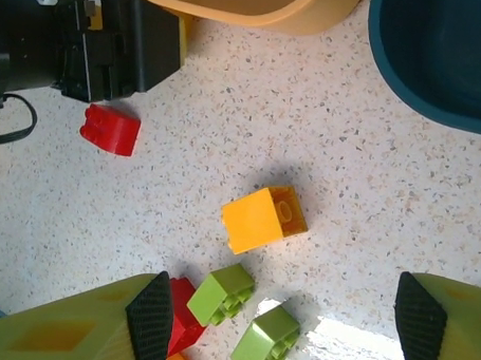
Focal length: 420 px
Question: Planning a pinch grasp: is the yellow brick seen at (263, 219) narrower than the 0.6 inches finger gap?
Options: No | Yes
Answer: No

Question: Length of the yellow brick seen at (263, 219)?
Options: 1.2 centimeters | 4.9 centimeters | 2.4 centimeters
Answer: 4.9 centimeters

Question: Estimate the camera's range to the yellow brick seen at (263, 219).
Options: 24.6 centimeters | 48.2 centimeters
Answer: 24.6 centimeters

